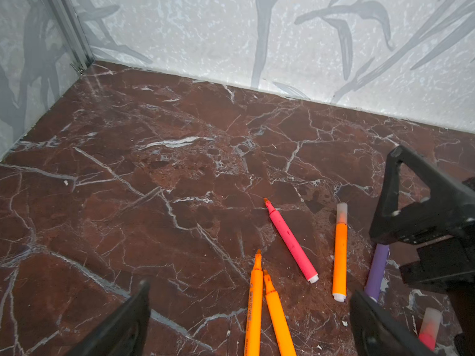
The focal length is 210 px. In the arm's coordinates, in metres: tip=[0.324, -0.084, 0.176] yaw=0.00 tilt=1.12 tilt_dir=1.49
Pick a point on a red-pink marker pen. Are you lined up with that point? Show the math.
Red-pink marker pen: at (309, 273)
Going straight down, the gripper lands at: (222, 333)
Gap right in the picture ~ 0.104 m
Gap up in the picture ~ 0.057 m
Picture right, in the arm's axes = (cos(yaw), sin(yaw)) = (cos(0.00), sin(0.00)) = (1.000, 0.000)
Picture up, in the arm's axes = (-sin(yaw), cos(yaw)) = (0.000, 1.000)
Move = gap right * picture right + gap up * picture up = 0.104 * (1.000, 0.000) + 0.057 * (0.000, 1.000) = (0.104, 0.057) m
Target = tip + move = (0.324, -0.084) + (0.104, 0.057) = (0.428, -0.027) m
Distance to move = sqrt(0.104**2 + 0.057**2) = 0.119 m
Lined up (within 0.02 m)? 0.119 >= 0.02, so no
